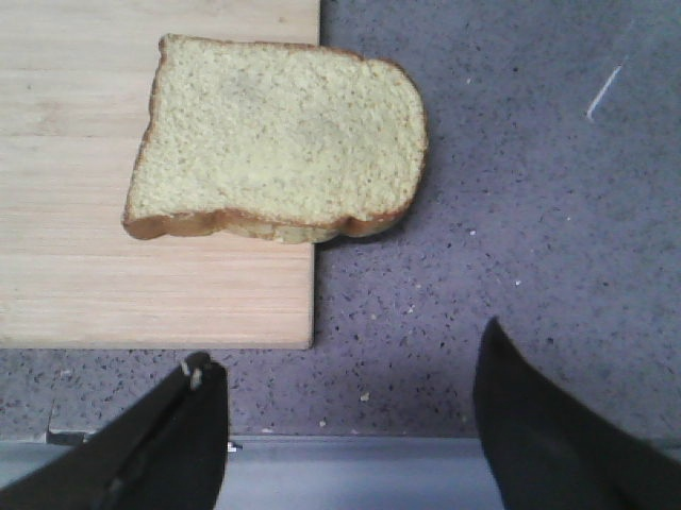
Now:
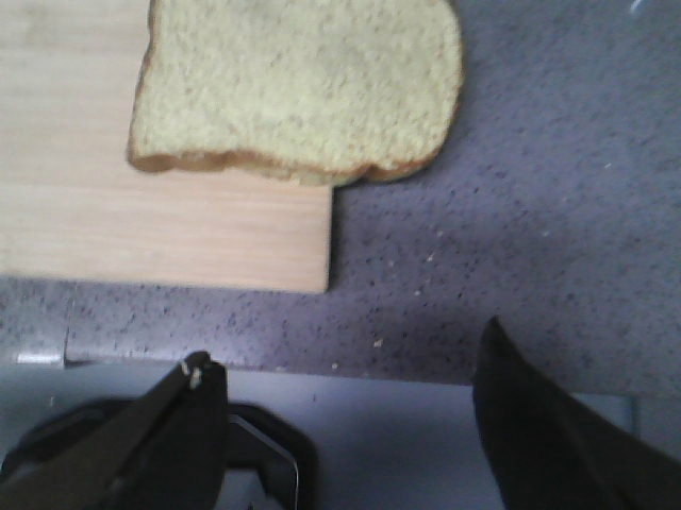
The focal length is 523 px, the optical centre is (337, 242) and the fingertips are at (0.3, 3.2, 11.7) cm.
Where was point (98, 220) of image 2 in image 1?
[92, 285]
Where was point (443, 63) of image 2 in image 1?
[409, 131]
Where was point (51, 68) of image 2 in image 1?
[59, 151]
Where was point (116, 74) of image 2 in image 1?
[117, 155]
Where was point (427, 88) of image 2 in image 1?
[396, 151]
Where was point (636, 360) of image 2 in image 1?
[623, 401]
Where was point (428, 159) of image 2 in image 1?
[400, 211]
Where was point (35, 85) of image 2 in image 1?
[43, 166]
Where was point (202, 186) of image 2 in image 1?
[192, 248]
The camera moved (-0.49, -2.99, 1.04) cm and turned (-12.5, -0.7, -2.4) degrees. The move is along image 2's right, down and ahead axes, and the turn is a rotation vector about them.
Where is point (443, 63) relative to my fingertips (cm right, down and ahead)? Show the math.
In image 1: (409, 131)
Lens distortion: small
With the camera's turn undone = (409, 131) rotated by (12.5, 0.7, 2.4) degrees = (429, 7)
Shift in y = 7 - 63 = -56 px
Pixels from centre = 7 - 242 = -235 px
Depth = (focal length · move down - pixels from centre · move ahead) / shift = (523 · (-2.99) - (-235) · 1.04) / (-56) = (-1563.77 - (-244.4)) / (-56) = -1319.37 / (-56) = 23.6 cm
Right of the camera = (x - centre x) · depth / focal length = (443 - 337) · 23.6 / 523 = 4.8 cm
Down from the camera = (y - centre y) · depth / focal length = (63 - 242) · 23.6 / 523 = -8.1 cm
Offset = (right, down, depth) - fingertips = (4.8, -8.1, 23.6) - (0.3, 3.2, 11.7) = (4.5, -11.3, 11.9) cm
Between the fingers? no
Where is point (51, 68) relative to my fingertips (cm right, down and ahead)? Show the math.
In image 1: (59, 151)
Lens distortion: small
With the camera's turn undone = (59, 151) rotated by (12.5, 0.7, 2.4) degrees = (55, 15)
Shift in y = 15 - 68 = -53 px
Pixels from centre = 15 - 242 = -227 px
Depth = (focal length · move down - pixels from centre · move ahead) / shift = (523 · (-2.99) - (-227) · 1.04) / (-53) = (-1563.77 - (-236.08)) / (-53) = -1327.69 / (-53) = 25.1 cm
Right of the camera = (x - centre x) · depth / focal length = (51 - 337) · 25.1 / 523 = -13.7 cm
Down from the camera = (y - centre y) · depth / focal length = (68 - 242) · 25.1 / 523 = -8.4 cm
Offset = (right, down, depth) - fingertips = (-13.7, -8.4, 25.1) - (0.3, 3.2, 11.7) = (-14.0, -11.6, 13.4) cm
Between the fingers? no
